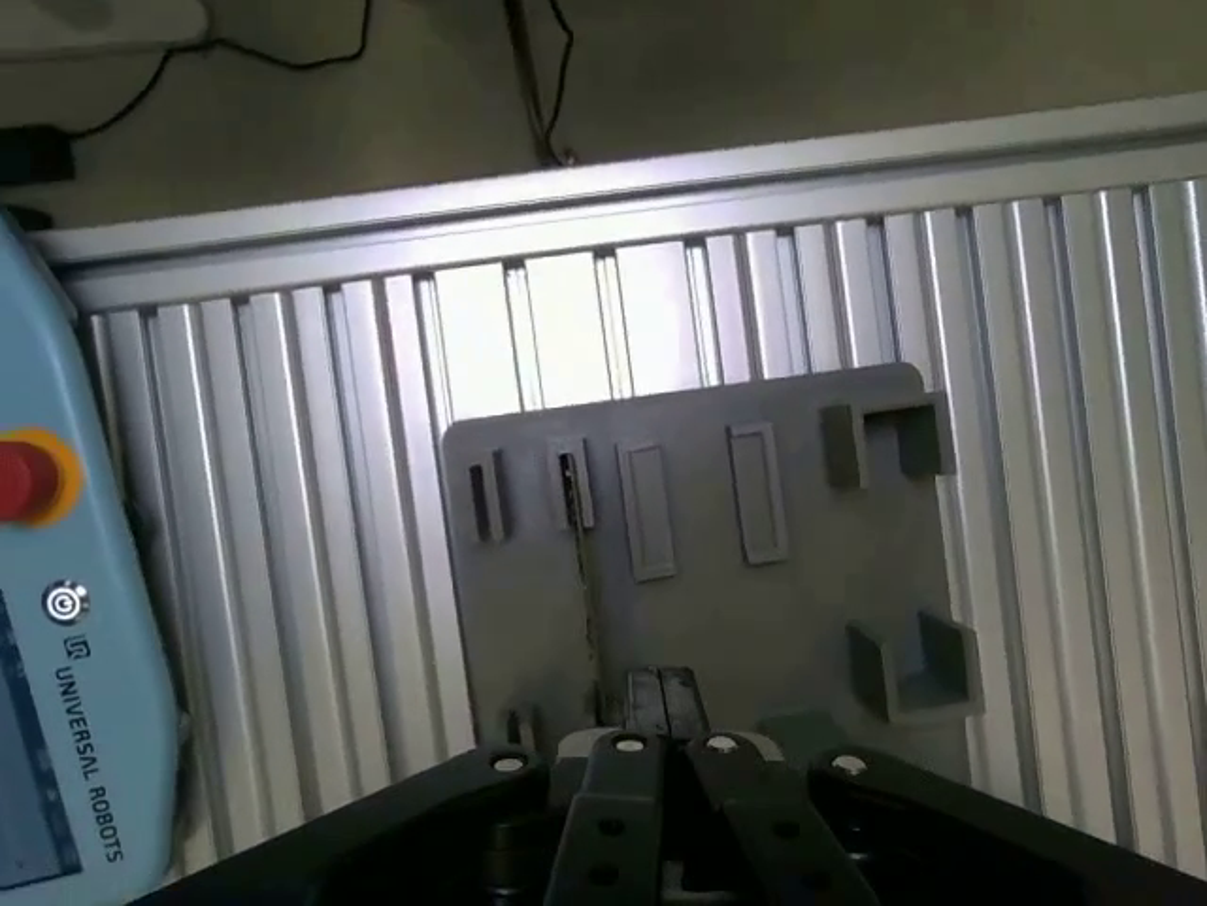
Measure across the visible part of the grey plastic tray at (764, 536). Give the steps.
Actual size ≈ 20.9 cm
Opposite edges: (463, 628), (944, 569)
Size in the image = √((944 − 463)² + (628 − 569)²) = 485 px
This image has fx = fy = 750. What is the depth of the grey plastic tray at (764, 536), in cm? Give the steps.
Depth = focal length × actual size / size in the image = 750 × 20.9 / 485 = 32.3 cm
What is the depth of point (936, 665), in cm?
30.9
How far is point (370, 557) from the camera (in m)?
0.324
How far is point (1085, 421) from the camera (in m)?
0.330
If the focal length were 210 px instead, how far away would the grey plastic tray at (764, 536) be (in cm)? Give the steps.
Depth = focal length × actual size / size in the image = 210 × 20.9 / 485 = 9.0 cm
